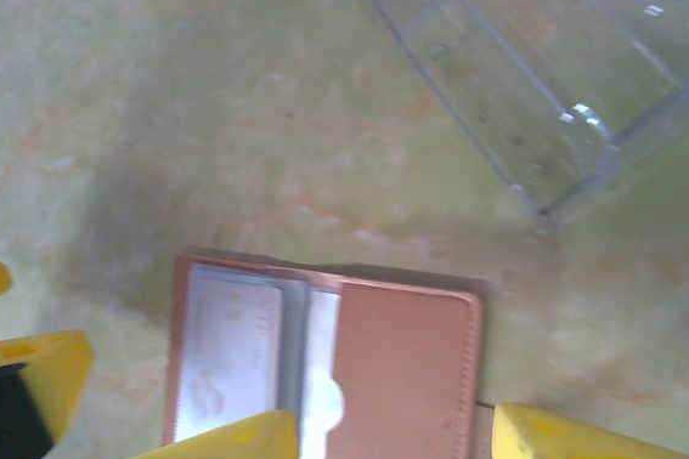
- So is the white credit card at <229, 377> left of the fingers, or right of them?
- left
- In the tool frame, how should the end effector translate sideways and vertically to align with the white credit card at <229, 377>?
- 7.6 centimetres to the left; 7.9 centimetres down
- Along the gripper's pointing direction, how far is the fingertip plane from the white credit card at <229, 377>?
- 10.7 centimetres
